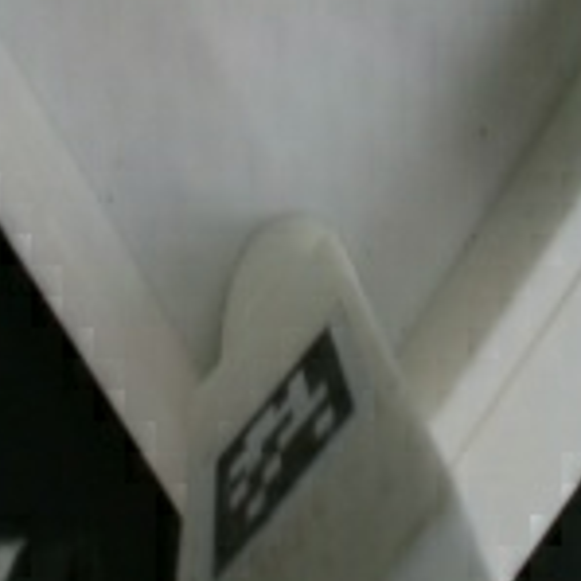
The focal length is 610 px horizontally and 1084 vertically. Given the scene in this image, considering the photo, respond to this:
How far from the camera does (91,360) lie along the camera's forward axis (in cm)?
11.4

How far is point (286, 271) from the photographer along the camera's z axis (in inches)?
4.84

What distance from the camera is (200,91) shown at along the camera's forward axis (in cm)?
13.4

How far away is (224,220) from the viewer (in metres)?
0.14

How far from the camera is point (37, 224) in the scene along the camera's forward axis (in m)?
0.11

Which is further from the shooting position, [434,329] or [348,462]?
[434,329]

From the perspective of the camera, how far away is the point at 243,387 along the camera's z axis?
104mm

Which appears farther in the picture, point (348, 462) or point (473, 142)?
point (473, 142)

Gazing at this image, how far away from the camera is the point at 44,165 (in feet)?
0.40

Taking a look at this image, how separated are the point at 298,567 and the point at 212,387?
0.05 metres

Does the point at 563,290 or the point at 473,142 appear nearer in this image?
the point at 563,290

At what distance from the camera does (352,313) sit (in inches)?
3.50

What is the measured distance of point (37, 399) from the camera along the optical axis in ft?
0.47

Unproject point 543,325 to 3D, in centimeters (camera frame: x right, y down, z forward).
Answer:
(5.1, 0.4, 12.1)

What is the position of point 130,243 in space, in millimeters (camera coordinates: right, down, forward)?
(-35, -6, 138)

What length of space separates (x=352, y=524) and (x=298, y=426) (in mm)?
21

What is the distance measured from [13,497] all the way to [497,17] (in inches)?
4.99

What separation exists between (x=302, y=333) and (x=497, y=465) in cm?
5.0

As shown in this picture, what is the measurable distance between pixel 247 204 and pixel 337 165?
0.069 ft

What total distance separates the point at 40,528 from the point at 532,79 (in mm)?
128

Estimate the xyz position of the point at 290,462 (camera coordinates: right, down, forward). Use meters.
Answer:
(0.000, 0.012, 0.078)

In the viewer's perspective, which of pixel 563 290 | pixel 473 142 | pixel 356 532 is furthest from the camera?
pixel 473 142

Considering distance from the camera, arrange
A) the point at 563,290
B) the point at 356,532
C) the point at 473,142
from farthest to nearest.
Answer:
the point at 473,142 > the point at 563,290 > the point at 356,532
